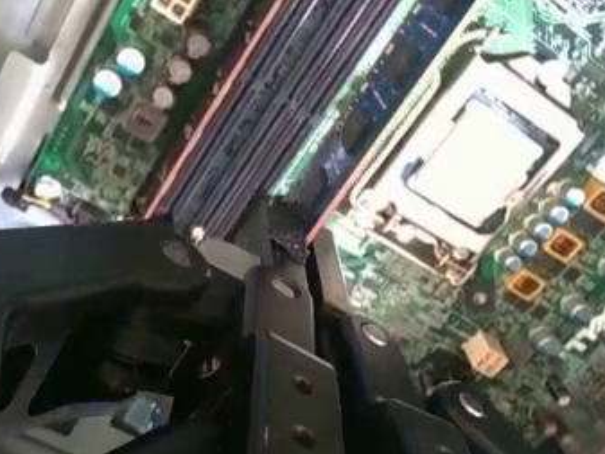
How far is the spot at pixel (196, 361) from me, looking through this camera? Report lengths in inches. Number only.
4.3

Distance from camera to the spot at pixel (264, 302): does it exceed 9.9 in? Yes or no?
No.

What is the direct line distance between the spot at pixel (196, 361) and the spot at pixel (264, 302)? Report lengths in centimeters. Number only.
1.5

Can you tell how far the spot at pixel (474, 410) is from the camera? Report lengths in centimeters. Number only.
11.5

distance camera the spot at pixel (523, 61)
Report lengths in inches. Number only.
8.7

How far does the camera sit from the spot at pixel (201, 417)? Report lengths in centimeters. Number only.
9.8

